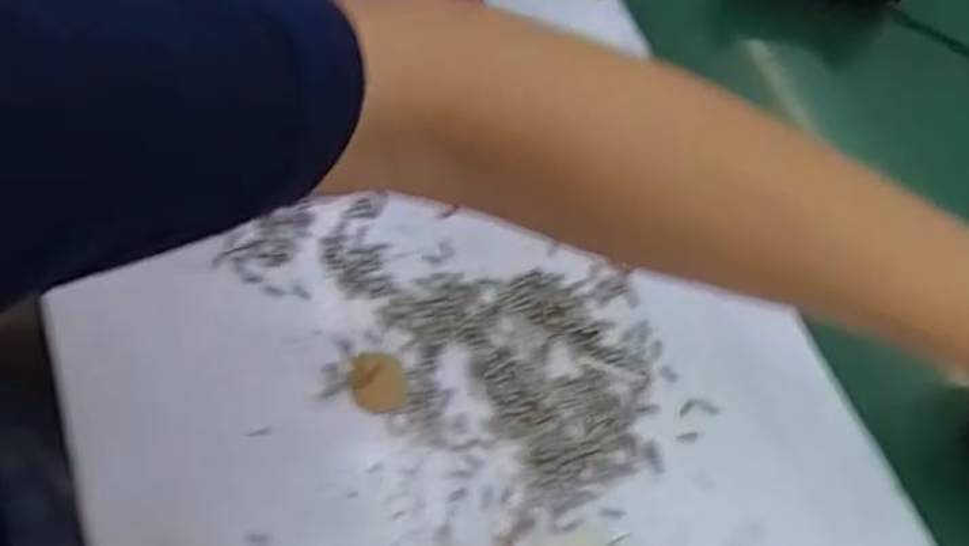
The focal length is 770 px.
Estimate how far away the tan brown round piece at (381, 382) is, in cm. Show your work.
Edges: (377, 351), (377, 414)
Real span ≈ 2.9 cm
Span in pixels = 414 − 351 = 63 px
Distance = focal length × real span ÷ span in pixels = 770 × 2.9 ÷ 63 = 35.4 cm
